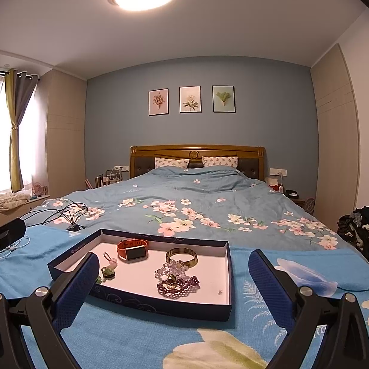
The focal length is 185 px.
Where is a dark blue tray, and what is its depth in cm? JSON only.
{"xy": [159, 305], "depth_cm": 20.7}
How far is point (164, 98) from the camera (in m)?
2.277
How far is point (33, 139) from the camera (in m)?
2.038
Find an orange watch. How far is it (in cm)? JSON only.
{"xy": [132, 249], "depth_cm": 34.6}
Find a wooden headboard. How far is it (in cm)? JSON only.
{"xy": [197, 156], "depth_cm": 225.8}
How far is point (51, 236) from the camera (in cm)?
41.7
